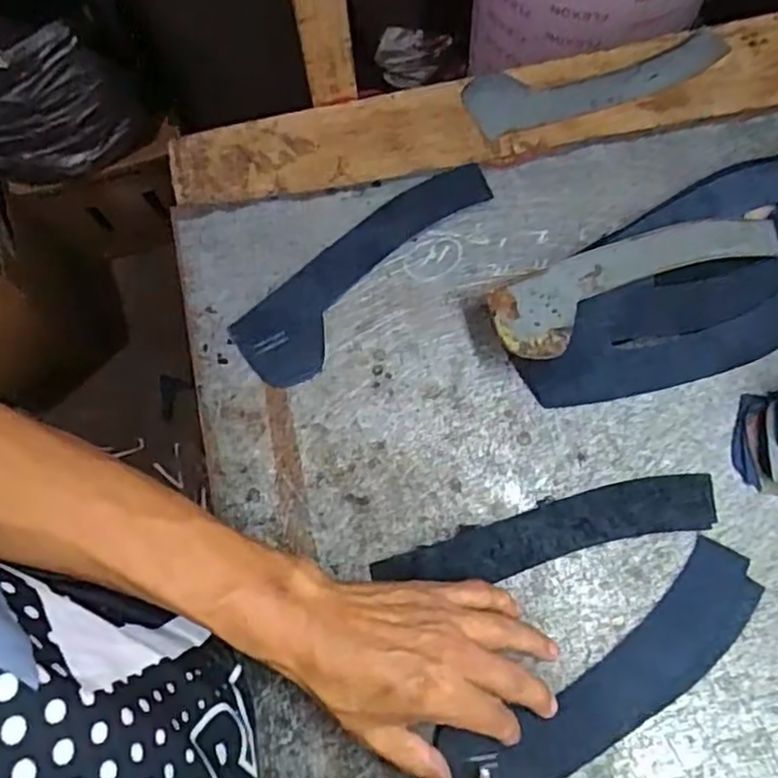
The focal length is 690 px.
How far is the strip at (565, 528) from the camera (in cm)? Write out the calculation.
Opposite edges: (371, 578), (713, 493)
Real size ≈ 22.6 cm
Size in the image = √((713 − 371)² + (578 − 493)²) = 352 px
Depth = focal length × real size ÷ size in the image = 690 × 22.6 ÷ 352 = 44.3 cm
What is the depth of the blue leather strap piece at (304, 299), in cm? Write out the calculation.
Opposite edges: (250, 368), (485, 178)
Real size ≈ 22.4 cm
Size in the image = √((485 − 250)² + (368 − 178)²) = 302 px
Depth = focal length × real size ÷ size in the image = 690 × 22.4 ÷ 302 = 51.2 cm
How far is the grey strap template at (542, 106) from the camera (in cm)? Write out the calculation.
Opposite edges: (468, 113), (726, 42)
Real size ≈ 22.3 cm
Size in the image = √((726 − 468)² + (113 − 42)²) = 268 px
Depth = focal length × real size ÷ size in the image = 690 × 22.3 ÷ 268 = 57.4 cm
